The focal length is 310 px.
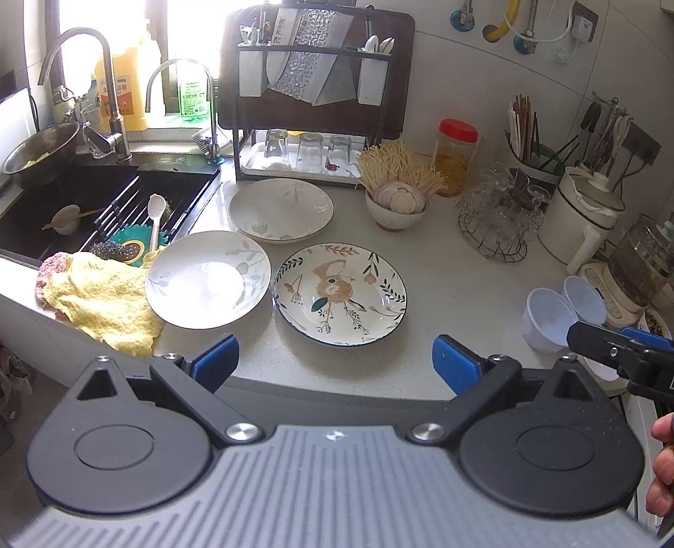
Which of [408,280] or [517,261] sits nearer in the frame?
[408,280]

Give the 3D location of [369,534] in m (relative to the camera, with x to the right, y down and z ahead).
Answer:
(0.005, 0.040, 0.034)

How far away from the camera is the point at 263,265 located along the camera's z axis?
450 millimetres

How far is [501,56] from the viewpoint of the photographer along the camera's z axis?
1.758 feet

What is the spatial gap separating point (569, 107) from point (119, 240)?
3.779ft

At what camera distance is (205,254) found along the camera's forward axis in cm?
47.0

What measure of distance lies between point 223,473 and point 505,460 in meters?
0.053

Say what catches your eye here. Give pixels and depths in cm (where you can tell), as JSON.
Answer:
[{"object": "black sink", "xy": [84, 202], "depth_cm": 75.1}, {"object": "dish rack", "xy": [312, 106]}, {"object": "glass stand", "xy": [501, 215]}, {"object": "red-lid jar", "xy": [457, 156], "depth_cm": 64.6}, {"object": "flower-patterned plate", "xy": [340, 294], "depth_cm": 45.5}, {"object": "yellow cloth", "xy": [101, 304], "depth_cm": 37.4}]

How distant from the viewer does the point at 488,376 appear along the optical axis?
84mm

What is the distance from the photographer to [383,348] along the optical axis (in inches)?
16.08

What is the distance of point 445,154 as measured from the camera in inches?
25.82

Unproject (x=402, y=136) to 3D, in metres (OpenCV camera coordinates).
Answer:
(0.162, -0.317, 0.720)

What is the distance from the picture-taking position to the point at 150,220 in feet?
2.150

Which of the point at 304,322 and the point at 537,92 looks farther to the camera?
the point at 537,92

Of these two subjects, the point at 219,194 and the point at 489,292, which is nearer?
the point at 489,292

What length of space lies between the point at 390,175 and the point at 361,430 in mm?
533

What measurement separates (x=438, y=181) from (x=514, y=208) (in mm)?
154

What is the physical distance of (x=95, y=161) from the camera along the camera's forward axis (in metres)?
0.673
